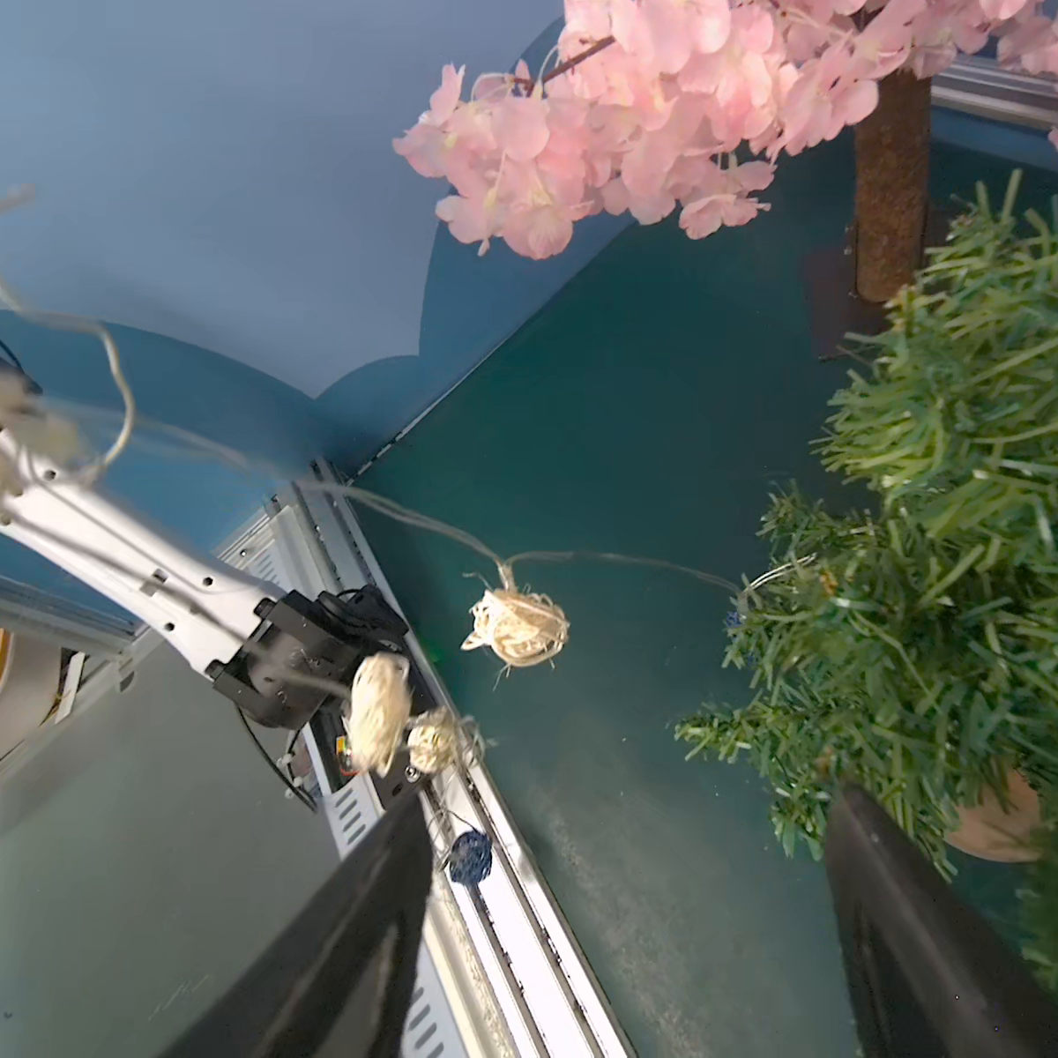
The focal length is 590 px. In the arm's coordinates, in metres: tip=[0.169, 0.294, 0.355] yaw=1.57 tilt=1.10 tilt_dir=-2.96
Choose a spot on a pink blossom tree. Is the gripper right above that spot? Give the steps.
Pink blossom tree: pixel (681, 93)
Where the gripper would land: (803, 911)
Error right in the picture ≈ 0.021 m (measured parallel to the ground, though from here the point appears left of the landing spot)
Error up in the picture ≈ 0.255 m
Picture right, in the arm's axes = (cos(yaw), sin(yaw)) = (cos(1.57), sin(1.57)) = (0.001, 1.000)
Picture up, in the arm's axes = (-sin(yaw), cos(yaw)) = (-1.000, 0.001)
Move = error right * picture right + error up * picture up = 0.021 * (0.001, 1.000) + 0.255 * (-1.000, 0.001) = (-0.255, 0.021) m
New position = tip + move = (0.169, 0.294) + (-0.255, 0.021) = (-0.086, 0.315) m
Length of the move = sqrt((-0.255)^2 + 0.021^2) = 0.256 m
Lined up (within 0.02 m)? 0.256 >= 0.02, so no
